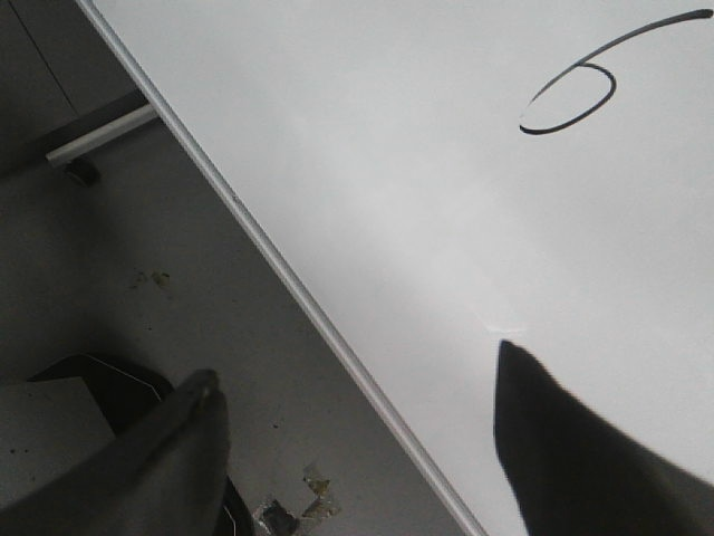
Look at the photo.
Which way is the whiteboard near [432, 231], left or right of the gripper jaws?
right
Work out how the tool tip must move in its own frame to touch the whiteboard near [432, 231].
right: 4.7cm, down: 4.3cm and forward: 25.0cm
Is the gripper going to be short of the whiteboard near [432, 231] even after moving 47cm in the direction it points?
no
